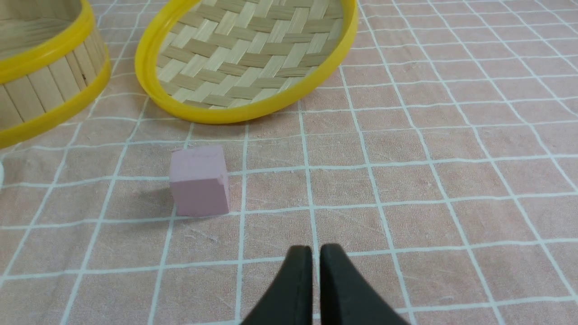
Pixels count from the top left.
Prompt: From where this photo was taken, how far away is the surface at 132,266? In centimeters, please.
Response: 25.3 centimeters

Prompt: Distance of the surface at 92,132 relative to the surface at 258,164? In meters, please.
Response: 0.152 meters

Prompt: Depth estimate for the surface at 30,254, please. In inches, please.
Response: 10.3 inches

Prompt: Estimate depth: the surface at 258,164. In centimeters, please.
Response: 31.6 centimeters

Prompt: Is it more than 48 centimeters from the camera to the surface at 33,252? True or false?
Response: false

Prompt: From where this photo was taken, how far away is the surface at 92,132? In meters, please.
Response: 0.352 meters

